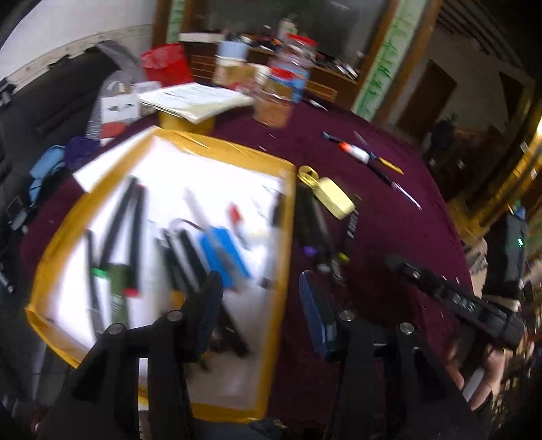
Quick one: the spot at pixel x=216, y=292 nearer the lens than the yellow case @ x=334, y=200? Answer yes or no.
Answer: Yes
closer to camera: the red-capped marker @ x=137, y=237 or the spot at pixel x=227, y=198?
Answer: red-capped marker @ x=137, y=237
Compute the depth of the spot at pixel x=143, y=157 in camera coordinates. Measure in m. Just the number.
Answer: 0.267
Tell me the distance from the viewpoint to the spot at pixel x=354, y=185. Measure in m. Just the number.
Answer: 0.378
